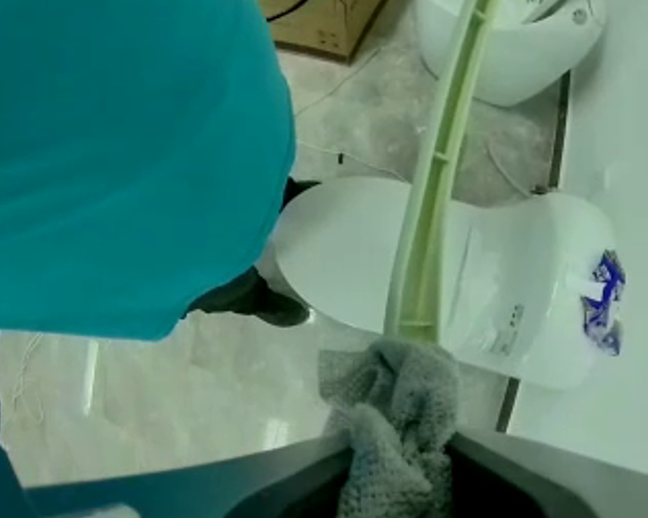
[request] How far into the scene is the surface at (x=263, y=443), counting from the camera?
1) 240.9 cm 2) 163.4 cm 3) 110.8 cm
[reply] 3)
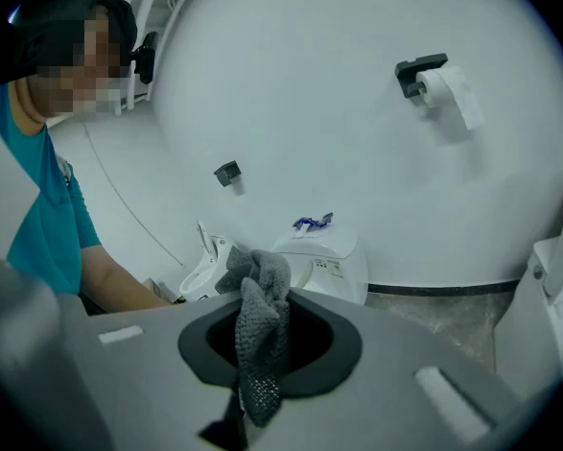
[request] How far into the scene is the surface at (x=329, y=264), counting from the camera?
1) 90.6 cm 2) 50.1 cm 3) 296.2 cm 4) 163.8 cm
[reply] 2)
